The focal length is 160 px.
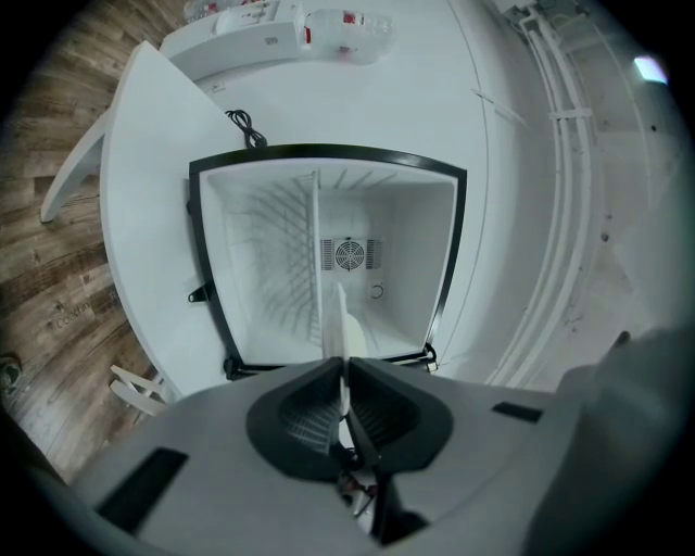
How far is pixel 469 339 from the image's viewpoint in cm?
136.1

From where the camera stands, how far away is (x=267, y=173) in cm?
21.2

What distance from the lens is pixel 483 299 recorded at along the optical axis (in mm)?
1197

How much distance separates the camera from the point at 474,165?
0.718 m

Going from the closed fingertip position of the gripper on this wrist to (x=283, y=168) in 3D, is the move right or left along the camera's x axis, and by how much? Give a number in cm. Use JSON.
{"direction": "left", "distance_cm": 9.9}

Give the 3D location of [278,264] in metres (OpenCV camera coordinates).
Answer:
(-0.191, -0.034, 0.437)

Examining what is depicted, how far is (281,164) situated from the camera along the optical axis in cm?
18.9

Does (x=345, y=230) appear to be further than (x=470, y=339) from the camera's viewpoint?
No

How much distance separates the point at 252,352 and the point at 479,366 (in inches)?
98.45

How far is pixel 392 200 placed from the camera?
1.372 feet

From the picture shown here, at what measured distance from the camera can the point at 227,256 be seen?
0.260 meters

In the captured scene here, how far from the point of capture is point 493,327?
1.362 meters

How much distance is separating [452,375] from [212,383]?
2.233 m

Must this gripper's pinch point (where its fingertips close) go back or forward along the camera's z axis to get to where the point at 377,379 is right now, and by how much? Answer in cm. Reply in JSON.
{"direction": "back", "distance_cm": 3.4}

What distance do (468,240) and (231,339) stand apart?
1334 millimetres

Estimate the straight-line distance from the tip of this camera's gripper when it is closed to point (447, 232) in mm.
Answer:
266

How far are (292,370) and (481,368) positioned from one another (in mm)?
2615

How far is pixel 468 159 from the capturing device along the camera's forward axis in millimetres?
696

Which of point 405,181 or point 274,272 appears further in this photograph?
point 274,272

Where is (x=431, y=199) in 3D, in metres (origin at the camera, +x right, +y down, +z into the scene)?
(0.168, -0.154, 0.287)

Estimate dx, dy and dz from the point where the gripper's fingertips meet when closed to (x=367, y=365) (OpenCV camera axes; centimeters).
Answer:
(0.5, 0.2, -1.6)

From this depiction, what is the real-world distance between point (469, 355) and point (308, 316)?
195.2 cm

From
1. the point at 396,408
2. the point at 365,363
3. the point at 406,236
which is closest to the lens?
the point at 396,408

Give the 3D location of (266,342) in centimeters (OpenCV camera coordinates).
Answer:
(-19.0, 15.7, 35.1)

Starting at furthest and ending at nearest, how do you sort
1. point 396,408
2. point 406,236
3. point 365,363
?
1. point 406,236
2. point 365,363
3. point 396,408

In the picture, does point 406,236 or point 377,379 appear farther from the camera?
point 406,236

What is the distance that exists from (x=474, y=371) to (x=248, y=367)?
2.526 metres
